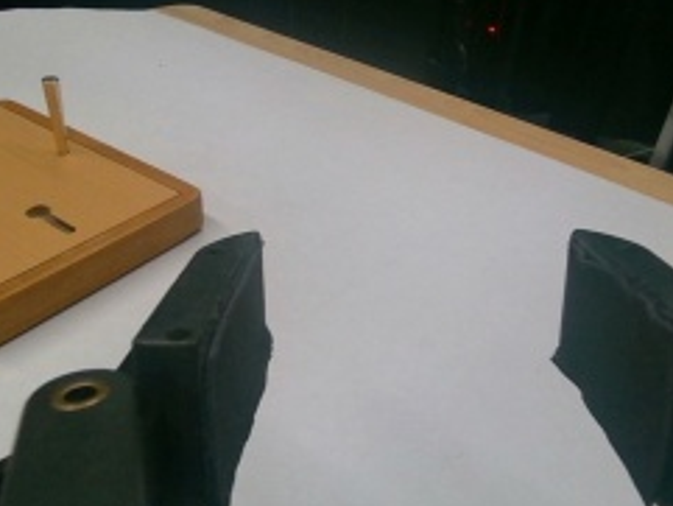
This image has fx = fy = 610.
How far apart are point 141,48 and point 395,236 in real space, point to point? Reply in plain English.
Measured point to point, point 141,48 and point 395,236 are 32.7 cm apart.

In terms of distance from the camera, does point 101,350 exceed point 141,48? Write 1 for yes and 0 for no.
0

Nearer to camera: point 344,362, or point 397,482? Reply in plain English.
Of point 397,482 and point 344,362, the one nearer the lens is point 397,482.

